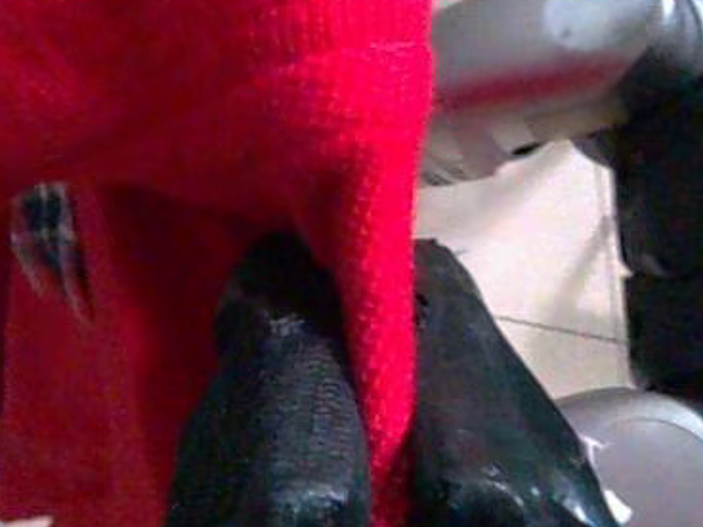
Measured point to point, the surface at x=358, y=251 and the surface at x=501, y=121 are 36.1 centimetres apart.
Of the pair the surface at x=648, y=121 and the surface at x=358, y=251, the one farther out is the surface at x=648, y=121.
Comparing the surface at x=583, y=71 with the surface at x=283, y=317, the nearer to the camera is the surface at x=283, y=317.
As the crow flies, the surface at x=283, y=317 to the surface at x=81, y=18 is 3.6 centimetres.
A string stretched from the surface at x=648, y=121 to the surface at x=583, y=71 would measure 4.0 centimetres.
The depth of the surface at x=501, y=121 minus the depth of the surface at x=81, y=18 comes out to 33.6 centimetres.
